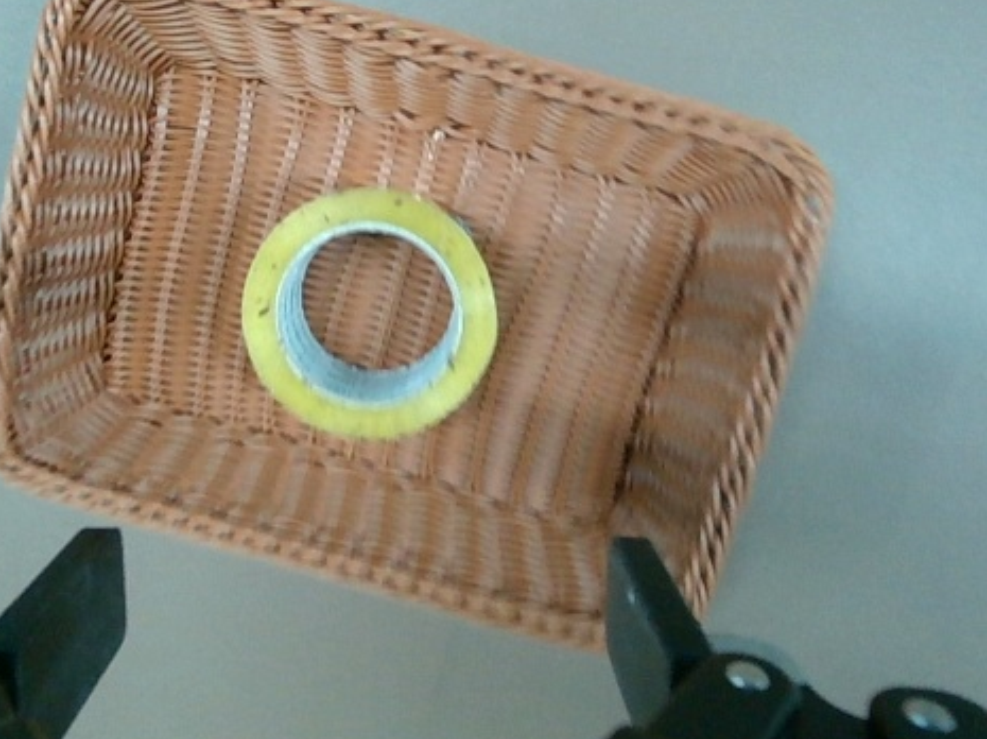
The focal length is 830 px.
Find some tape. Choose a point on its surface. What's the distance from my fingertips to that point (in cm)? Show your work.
Where the fingertips would meet: at (366, 581), depth ≈ 16.4 cm
Tape: at (368, 413), depth ≈ 37.1 cm
Ahead = object depth - fingertip depth = 37.1 - 16.4 = 20.7 cm
Right of the fingertips ≈ -1.2 cm
Down from the fingertips ≈ 0.2 cm
Total distance = √(ahead² + right² + down²) = √(20.7² + (-1.2)² + 0.2²) = 20.7 cm
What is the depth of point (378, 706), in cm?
44.8
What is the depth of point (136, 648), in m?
0.448
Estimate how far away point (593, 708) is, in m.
0.444
